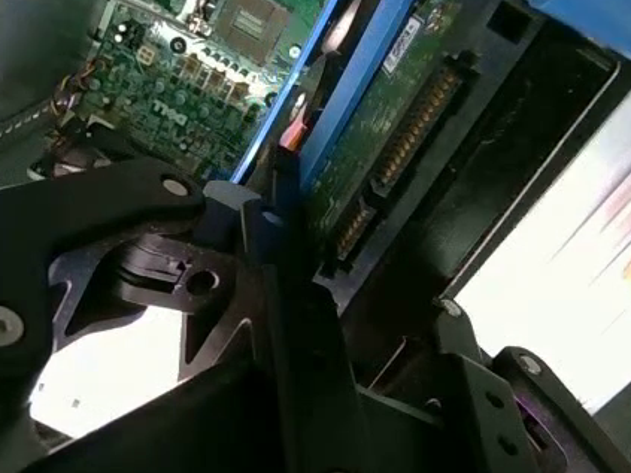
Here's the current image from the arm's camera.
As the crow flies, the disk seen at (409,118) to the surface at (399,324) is four centimetres.
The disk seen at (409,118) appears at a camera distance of eleven centimetres.
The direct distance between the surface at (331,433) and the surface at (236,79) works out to thirty-seven centimetres.
